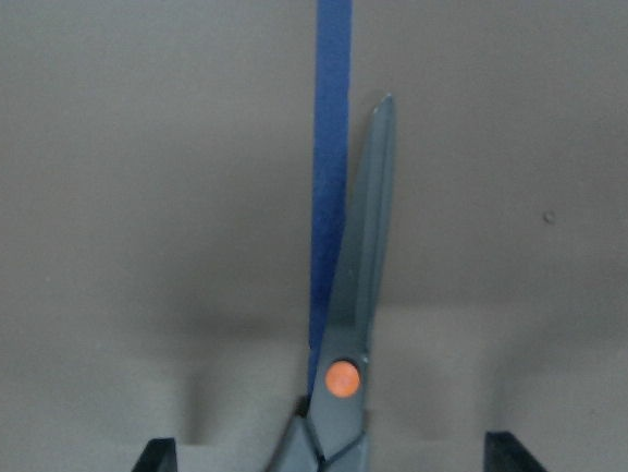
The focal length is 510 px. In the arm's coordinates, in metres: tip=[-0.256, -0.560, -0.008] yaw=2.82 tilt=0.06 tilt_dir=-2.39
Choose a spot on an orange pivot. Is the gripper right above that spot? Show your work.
Orange pivot: at (341, 378)
Spot straight below the gripper: (327, 445)
Gap right in the image ≈ 0.003 m
Gap up in the image ≈ 0.025 m
Image right, in the arm's axes = (cos(yaw), sin(yaw)) = (cos(2.82), sin(2.82)) = (-0.949, 0.316)
Image up, in the arm's axes = (-sin(yaw), cos(yaw)) = (-0.316, -0.949)
Move = gap right · image right + gap up · image up = 0.003 · (-0.949, 0.316) + 0.025 · (-0.316, -0.949) = (-0.011, -0.023) m
Goal = tip + move = (-0.256, -0.560) + (-0.011, -0.023) = (-0.267, -0.583) m
Length of the move = √((-0.011)² + (-0.023)²) = 0.025 m
Lined up (within 0.02 m)? 0.025 ≥ 0.02, so no
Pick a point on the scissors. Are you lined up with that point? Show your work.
Scissors: at (358, 273)
Spot straight below the gripper: (327, 445)
Gap right in the image ≈ 0.009 m
Gap up in the image ≈ 0.055 m
Image right, in the arm's axes = (cos(yaw), sin(yaw)) = (cos(2.82), sin(2.82)) = (-0.949, 0.316)
Image up, in the arm's axes = (-sin(yaw), cos(yaw)) = (-0.316, -0.949)
Move = gap right · image right + gap up · image up = 0.009 · (-0.949, 0.316) + 0.055 · (-0.316, -0.949) = (-0.026, -0.049) m
Goal = tip + move = (-0.256, -0.560) + (-0.026, -0.049) = (-0.282, -0.609) m
Length of the move = √((-0.026)² + (-0.049)²) = 0.055 m
Lined up (within 0.02 m)? 0.055 ≥ 0.02, so no
